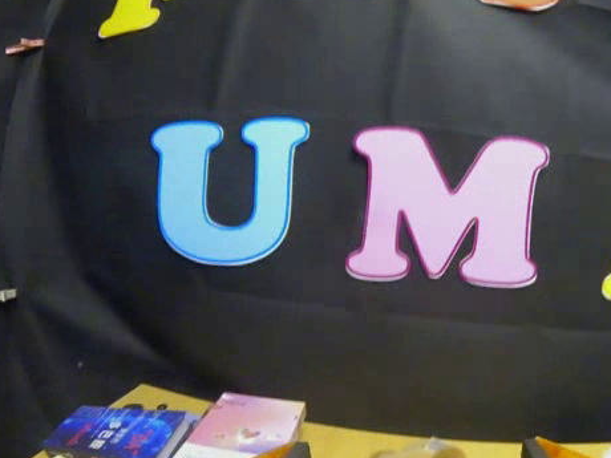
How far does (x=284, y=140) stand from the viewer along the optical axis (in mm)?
844

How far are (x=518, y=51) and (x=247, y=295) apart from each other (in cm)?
77.7

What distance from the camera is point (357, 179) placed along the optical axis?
80.7cm

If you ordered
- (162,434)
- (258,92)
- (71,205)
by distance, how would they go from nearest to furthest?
(162,434)
(258,92)
(71,205)

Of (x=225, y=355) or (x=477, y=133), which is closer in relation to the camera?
(x=477, y=133)

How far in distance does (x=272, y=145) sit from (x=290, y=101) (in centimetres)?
10.5

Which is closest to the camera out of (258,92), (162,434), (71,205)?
(162,434)

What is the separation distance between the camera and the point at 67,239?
1053mm

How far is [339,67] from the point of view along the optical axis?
806 millimetres

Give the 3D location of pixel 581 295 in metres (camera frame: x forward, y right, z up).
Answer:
(0.704, 0.521, -0.140)

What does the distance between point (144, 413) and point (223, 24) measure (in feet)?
3.031

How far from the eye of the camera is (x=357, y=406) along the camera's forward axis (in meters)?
0.838

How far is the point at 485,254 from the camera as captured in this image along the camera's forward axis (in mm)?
751

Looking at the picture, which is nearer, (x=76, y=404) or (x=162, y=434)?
(x=162, y=434)

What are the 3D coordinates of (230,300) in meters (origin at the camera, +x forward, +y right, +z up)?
(0.906, -0.163, -0.167)

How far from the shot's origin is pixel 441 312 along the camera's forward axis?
30.63 inches

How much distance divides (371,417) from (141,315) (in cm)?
60.2

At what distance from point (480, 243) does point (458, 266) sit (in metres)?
0.063

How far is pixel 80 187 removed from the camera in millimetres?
1021

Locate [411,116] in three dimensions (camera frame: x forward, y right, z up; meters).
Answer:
(0.773, 0.185, 0.244)

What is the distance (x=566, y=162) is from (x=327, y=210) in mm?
465

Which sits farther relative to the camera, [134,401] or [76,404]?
[76,404]

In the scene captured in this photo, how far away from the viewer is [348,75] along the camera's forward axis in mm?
802
